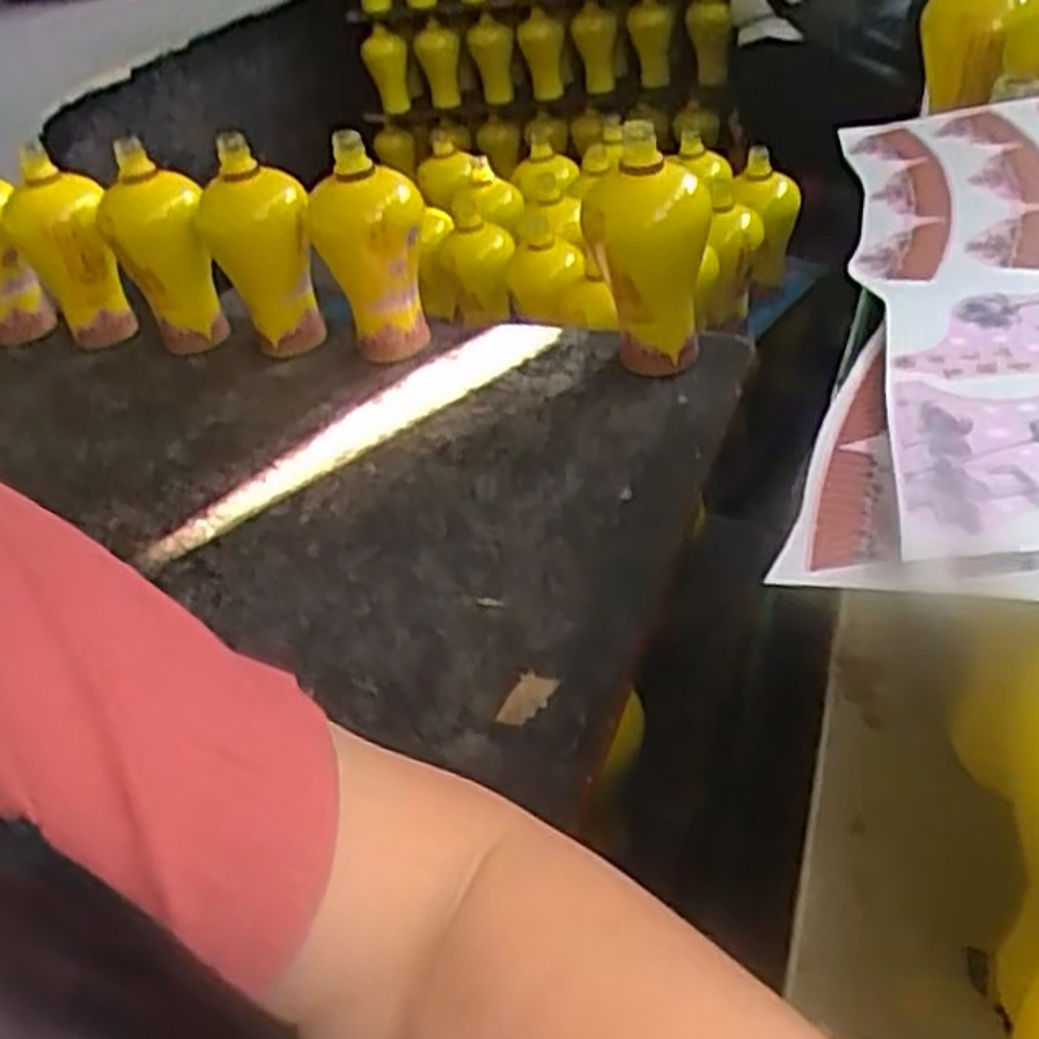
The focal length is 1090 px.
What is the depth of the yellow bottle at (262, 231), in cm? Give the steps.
Endpoints: (238, 131), (269, 356)
Real size ≈ 19.9 cm
Size in pixels = √((269 − 238)² + (356 − 131)²) = 227 px
Depth = focal length × real size ÷ size in pixels = 1090 × 19.9 ÷ 227 = 95.6 cm
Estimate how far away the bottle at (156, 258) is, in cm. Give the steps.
Endpoints: (133, 135), (179, 355)
Real size ≈ 20.9 cm
Size in pixels = √((179 − 133)² + (355 − 135)²) = 225 px
Depth = focal length × real size ÷ size in pixels = 1090 × 20.9 ÷ 225 = 101.2 cm
